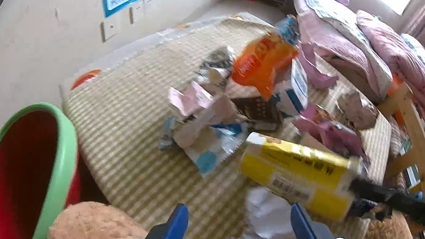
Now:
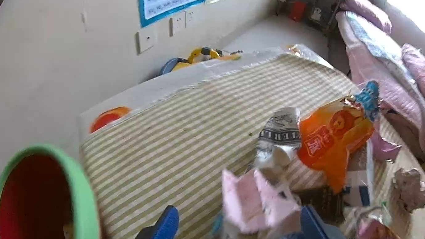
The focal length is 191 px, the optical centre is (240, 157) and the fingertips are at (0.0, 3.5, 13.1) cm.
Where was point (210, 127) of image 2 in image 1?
[164, 71]
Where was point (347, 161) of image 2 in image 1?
[274, 76]
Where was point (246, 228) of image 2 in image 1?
[185, 114]
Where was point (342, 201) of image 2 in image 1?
[276, 109]
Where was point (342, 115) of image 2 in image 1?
[264, 42]
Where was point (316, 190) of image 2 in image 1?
[249, 99]
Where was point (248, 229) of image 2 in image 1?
[186, 114]
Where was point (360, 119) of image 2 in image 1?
[280, 43]
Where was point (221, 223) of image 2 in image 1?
[170, 123]
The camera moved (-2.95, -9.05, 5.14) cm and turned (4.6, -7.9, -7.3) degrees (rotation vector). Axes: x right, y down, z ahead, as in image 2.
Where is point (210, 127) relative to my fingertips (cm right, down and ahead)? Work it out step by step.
Match in image 1: (164, 71)
Lens distortion: too large to triangulate
Depth by eye ≈ 24.0 cm
Right of the camera = (x − centre x) × depth / focal length = (210 − 240) × 24.0 / 191 = -3.8 cm
Down from the camera = (y − centre y) × depth / focal length = (127 − 157) × 24.0 / 191 = -3.8 cm
Offset = (right, down, depth) − fingertips = (-3.8, -3.8, 24.0) − (0.0, 3.5, 13.1) = (-3.8, -7.3, 10.9) cm
Would closing now pinch that exact spot? no
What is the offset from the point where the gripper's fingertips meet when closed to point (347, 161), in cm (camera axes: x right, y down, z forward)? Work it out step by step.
Match in image 1: (274, 76)
Lens distortion: too large to triangulate
Depth by eye ≈ 19.5 cm
Right of the camera ≈ 12.4 cm
Down from the camera ≈ 0.5 cm
Offset = (right, down, depth) − fingertips = (12.4, 0.5, 19.5) − (0.0, 3.5, 13.1) = (12.4, -3.0, 6.4) cm
Would closing now pinch that exact spot? no
